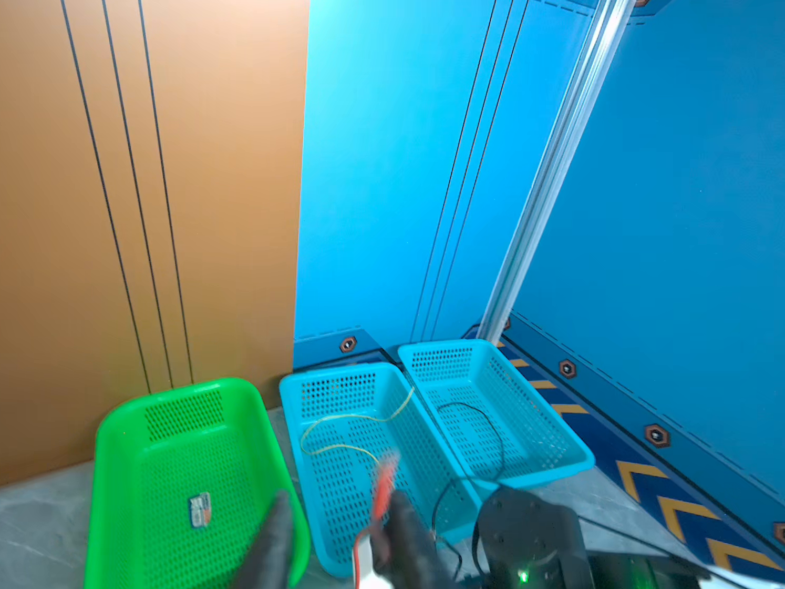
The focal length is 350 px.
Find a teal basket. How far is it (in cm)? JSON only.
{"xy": [460, 371], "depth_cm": 91.2}
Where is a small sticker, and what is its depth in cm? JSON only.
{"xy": [197, 503], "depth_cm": 59.0}
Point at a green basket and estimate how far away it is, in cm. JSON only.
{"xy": [187, 443], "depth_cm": 67.9}
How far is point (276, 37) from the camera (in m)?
0.469
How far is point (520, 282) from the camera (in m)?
0.928
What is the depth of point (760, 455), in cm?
57.2
